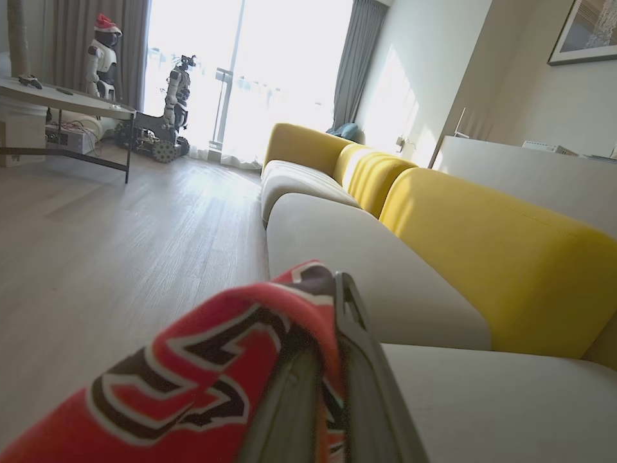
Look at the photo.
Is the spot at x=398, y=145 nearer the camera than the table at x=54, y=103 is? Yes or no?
No
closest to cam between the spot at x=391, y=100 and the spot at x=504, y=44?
The spot at x=504, y=44
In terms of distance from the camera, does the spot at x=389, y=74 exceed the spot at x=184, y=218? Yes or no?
Yes
